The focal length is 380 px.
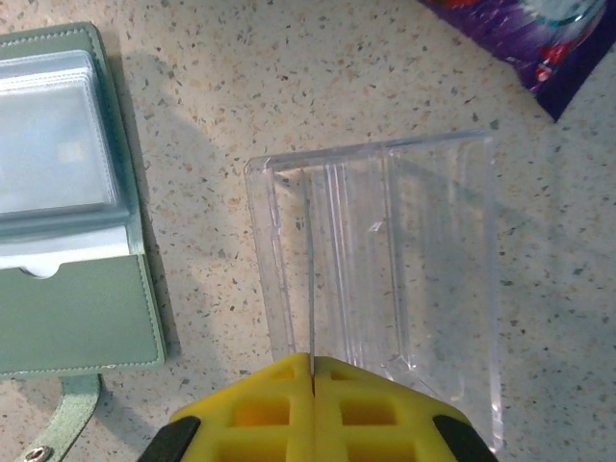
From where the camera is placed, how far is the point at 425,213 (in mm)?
170

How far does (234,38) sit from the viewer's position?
6.32 inches

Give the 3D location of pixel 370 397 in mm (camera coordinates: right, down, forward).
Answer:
(11, 31, 70)

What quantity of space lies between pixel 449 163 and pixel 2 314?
226 mm

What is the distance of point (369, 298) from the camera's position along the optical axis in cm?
17.8

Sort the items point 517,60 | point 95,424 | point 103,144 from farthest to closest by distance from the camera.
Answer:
point 95,424 > point 103,144 > point 517,60

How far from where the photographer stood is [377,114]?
16.3 centimetres

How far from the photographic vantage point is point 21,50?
160 millimetres

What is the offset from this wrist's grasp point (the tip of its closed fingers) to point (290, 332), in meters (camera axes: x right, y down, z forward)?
(-0.011, 0.013, 0.091)

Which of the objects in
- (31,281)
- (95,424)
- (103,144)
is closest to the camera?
(103,144)

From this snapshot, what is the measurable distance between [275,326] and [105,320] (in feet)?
0.275

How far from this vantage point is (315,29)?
0.518 feet

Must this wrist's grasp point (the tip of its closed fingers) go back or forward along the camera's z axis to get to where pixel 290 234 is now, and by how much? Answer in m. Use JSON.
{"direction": "forward", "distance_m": 0.082}

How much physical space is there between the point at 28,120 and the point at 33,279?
75mm

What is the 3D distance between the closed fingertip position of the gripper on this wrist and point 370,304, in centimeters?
9.0

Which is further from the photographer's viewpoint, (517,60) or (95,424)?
(95,424)

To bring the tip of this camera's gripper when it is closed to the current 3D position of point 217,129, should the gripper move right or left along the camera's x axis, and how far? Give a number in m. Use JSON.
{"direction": "left", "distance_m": 0.043}

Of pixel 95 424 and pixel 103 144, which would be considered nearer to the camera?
pixel 103 144

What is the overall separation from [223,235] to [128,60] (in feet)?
0.288

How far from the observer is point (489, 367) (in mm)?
183

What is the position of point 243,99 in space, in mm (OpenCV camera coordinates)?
(-29, -59, 165)

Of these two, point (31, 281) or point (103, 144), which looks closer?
point (103, 144)

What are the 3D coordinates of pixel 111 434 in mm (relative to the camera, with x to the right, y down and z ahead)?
(-108, 109, 203)

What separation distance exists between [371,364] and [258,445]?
135 mm

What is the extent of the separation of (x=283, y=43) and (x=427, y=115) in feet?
0.226

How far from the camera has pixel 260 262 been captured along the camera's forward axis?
178mm

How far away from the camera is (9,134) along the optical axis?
0.531ft
